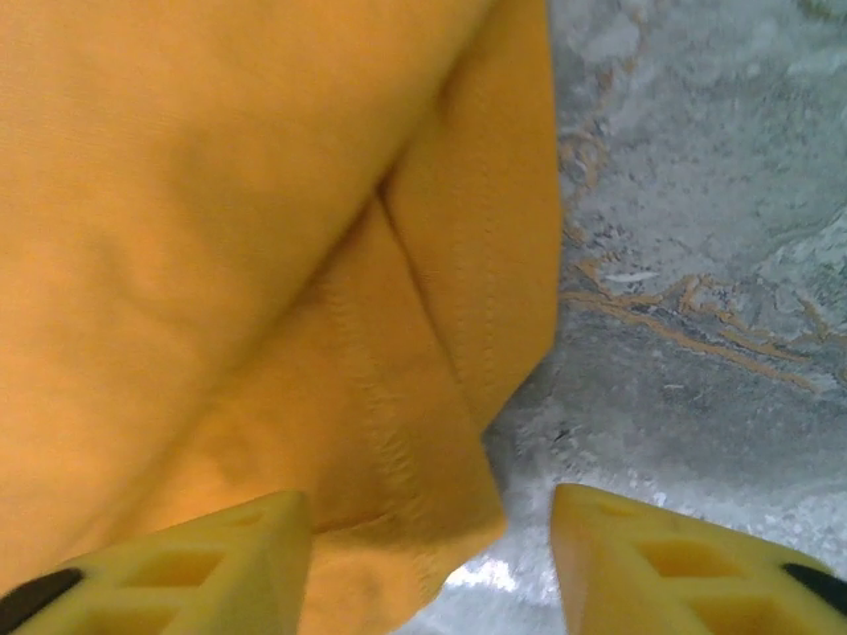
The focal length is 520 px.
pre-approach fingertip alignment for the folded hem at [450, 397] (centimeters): 0 to the right, 1 up
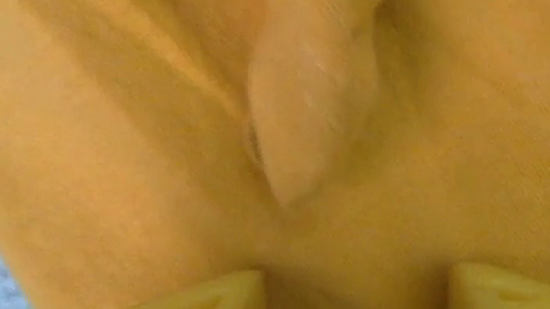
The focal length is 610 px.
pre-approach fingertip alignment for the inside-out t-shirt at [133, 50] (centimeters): 4 to the left, 3 up
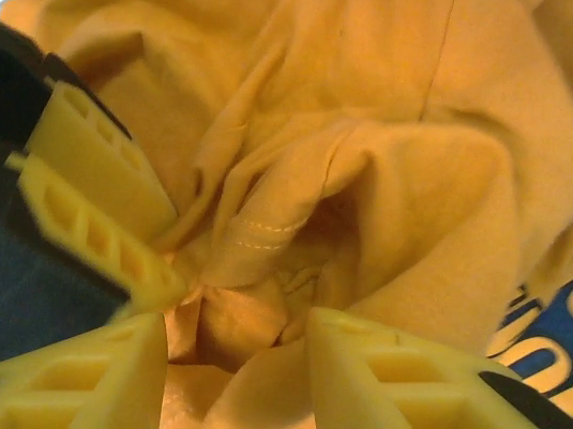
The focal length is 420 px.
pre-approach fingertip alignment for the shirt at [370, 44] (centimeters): 4 to the right, 5 up
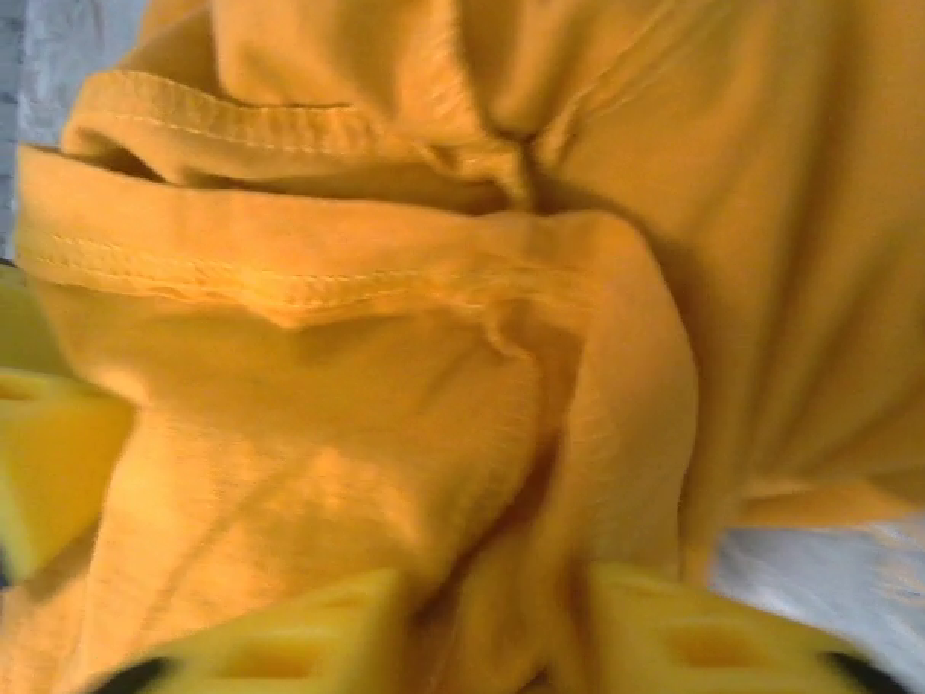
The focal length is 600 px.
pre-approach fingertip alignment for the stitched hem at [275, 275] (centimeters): 4 to the left, 4 up
